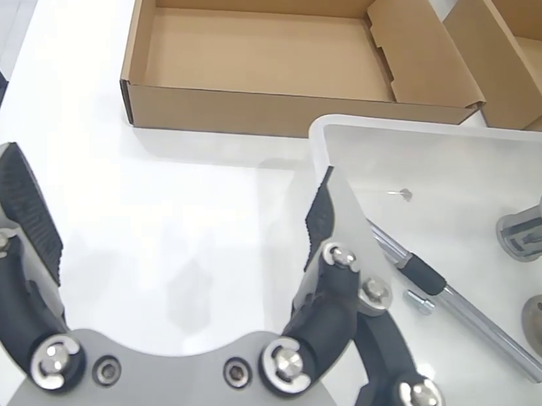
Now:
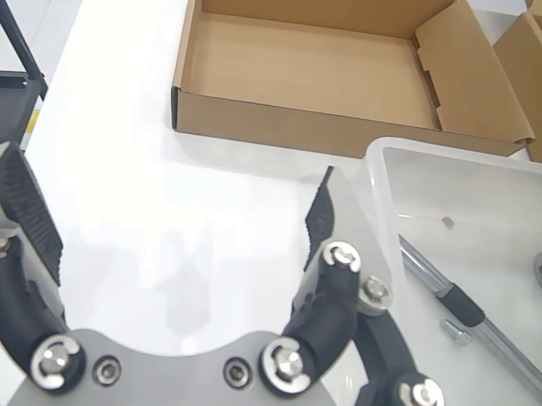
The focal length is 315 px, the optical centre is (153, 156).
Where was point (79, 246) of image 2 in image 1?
hidden
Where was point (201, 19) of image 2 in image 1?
[155, 14]
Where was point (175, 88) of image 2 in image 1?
[123, 81]
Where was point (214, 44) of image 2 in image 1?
[169, 38]
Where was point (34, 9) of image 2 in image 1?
[3, 17]
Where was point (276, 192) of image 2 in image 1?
[235, 179]
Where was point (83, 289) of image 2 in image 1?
hidden
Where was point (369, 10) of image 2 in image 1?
out of view
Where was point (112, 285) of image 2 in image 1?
[77, 284]
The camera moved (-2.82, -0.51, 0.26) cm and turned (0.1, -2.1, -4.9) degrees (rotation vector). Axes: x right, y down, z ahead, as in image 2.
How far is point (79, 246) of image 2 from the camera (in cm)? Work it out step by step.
In image 1: hidden, so can't triangulate
Depth: about 27.1 cm
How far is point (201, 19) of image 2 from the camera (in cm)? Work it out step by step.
In image 1: (155, 14)
Lens distortion: small
Without the rotation = (155, 14) rotated by (-0.1, 2.1, 4.9) degrees = (179, 16)
Shift in x = 179 - 201 = -22 px
Pixels from centre = 179 - 153 = 26 px
Depth = (focal length * move right - pixels from centre * move ahead) / shift = (315 * (-2.82) - 26 * 0.26) / (-22) = (-888.3 - 6.76) / (-22) = -895.06 / (-22) = 40.7 cm
